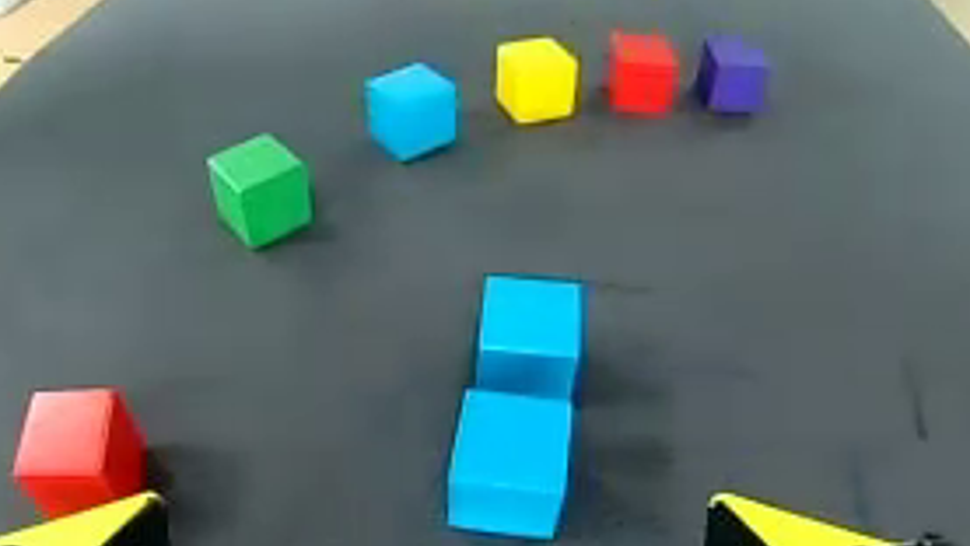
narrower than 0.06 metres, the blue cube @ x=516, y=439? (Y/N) Y.
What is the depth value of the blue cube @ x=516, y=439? ~0.191 metres.
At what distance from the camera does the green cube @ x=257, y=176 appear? ~0.278 metres.
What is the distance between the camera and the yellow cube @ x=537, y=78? ~0.350 metres.
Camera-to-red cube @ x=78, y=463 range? ~0.178 metres.
